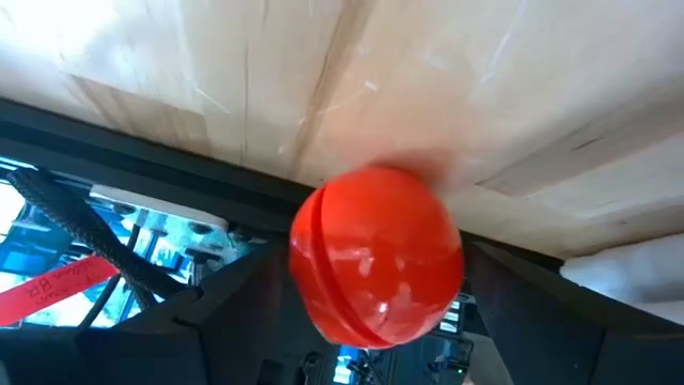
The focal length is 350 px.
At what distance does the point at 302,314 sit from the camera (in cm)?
13.2

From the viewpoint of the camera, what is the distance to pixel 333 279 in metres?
0.091

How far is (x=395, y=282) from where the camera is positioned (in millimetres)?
89

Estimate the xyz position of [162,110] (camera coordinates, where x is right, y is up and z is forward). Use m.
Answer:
(-0.059, 0.028, 0.112)

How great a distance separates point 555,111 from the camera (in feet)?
0.254

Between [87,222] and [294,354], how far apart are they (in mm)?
93

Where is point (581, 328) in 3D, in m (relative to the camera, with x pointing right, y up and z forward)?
(0.042, -0.024, 0.061)

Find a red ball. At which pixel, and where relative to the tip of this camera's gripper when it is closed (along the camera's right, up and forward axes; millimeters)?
(376, 257), offset (-2, 3, -21)

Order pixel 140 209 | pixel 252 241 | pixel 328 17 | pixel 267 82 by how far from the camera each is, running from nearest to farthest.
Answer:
pixel 328 17 → pixel 267 82 → pixel 140 209 → pixel 252 241

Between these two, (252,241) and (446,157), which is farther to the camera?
(252,241)

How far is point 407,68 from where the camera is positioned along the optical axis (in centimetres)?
7.4

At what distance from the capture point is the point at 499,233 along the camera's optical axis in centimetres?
15.6

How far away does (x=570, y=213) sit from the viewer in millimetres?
123

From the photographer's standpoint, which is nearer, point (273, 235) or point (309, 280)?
point (309, 280)

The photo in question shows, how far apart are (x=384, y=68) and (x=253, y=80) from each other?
0.034 meters

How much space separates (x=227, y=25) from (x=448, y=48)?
4.6 centimetres

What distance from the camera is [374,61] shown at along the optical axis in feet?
0.242
